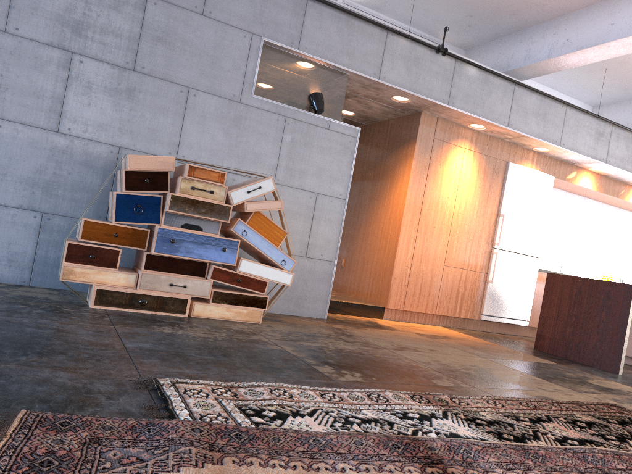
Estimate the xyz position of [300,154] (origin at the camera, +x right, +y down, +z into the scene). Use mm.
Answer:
(-410, -989, 5729)

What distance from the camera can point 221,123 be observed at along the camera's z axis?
5315mm

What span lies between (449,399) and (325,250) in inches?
121

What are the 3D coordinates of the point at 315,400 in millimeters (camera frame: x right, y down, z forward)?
(-115, 724, 2606)

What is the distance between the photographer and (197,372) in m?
2.83

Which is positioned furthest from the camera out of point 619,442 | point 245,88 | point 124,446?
point 245,88

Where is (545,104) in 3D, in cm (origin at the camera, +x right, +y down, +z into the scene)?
(278, -194, 735)

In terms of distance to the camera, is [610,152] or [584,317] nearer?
[584,317]

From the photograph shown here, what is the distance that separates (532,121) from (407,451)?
6.18 m

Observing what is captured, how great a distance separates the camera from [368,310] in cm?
692

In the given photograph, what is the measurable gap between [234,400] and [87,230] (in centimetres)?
247

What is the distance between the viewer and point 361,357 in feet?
13.4

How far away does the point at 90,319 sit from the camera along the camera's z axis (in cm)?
370

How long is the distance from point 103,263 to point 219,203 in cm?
102

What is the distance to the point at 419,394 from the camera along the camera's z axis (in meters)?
3.07

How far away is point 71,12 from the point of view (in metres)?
4.64

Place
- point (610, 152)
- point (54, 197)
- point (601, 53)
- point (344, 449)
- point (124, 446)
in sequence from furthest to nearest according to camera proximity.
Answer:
point (610, 152) → point (601, 53) → point (54, 197) → point (344, 449) → point (124, 446)

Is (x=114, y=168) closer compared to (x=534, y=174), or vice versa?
(x=114, y=168)

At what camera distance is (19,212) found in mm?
4577

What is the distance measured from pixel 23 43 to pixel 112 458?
13.7 feet

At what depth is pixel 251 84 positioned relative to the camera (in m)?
5.43

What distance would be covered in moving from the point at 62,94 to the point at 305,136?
229cm
